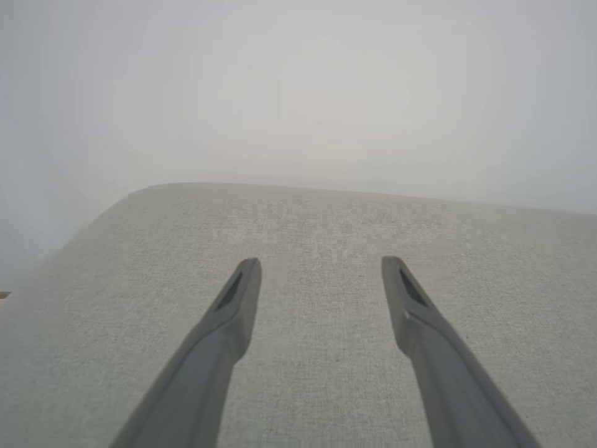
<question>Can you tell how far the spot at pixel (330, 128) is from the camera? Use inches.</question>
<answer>About 23.5 inches from the camera.</answer>
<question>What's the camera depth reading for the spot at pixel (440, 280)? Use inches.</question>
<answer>Roughly 11.4 inches.</answer>
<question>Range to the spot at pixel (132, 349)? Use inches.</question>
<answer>Maybe 9.4 inches.</answer>
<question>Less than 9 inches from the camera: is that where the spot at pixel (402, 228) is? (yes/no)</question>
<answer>No</answer>
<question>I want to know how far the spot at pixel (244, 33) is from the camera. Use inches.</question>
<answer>It's about 20.3 inches away.</answer>
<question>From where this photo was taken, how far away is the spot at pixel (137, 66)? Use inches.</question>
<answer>Looks like 22.2 inches.</answer>
